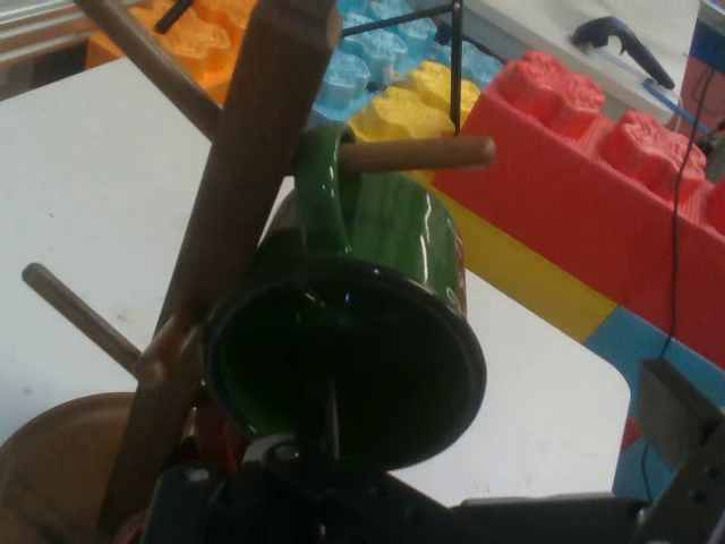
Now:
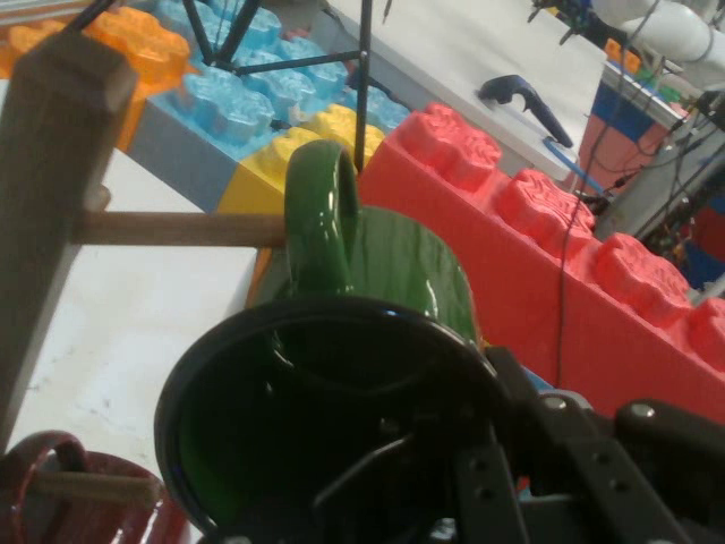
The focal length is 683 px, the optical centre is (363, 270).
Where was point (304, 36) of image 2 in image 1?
out of view
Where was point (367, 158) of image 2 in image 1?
[464, 112]
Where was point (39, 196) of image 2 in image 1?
[264, 132]
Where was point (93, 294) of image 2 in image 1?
hidden
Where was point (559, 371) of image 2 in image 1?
[674, 319]
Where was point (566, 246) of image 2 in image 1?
[679, 189]
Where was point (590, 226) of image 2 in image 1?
[703, 167]
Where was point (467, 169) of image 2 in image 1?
[570, 115]
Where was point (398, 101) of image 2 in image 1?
[490, 53]
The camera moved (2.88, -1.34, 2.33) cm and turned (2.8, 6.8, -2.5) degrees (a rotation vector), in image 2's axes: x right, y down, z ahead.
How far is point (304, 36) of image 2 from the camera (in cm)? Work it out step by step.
Same point in image 1: out of view, so can't triangulate
Depth ≈ 131.8 cm
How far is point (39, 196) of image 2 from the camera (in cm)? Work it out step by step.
Same point in image 1: (264, 132)
Lens distortion: small
Corrected for the turn = (264, 132) rotated by (-2.8, -6.8, 2.5) degrees = (186, 158)
Shift in x = 186 - 39 = 147 px
Pixels from centre = 186 - 363 = -177 px
Depth = (focal length · move right - pixels from centre · move ahead) / shift = (683 · 2.88 - (-177) · 2.33) / 147 = (1967.04 - (-412.41)) / 147 = 2379.45 / 147 = 16.2 cm
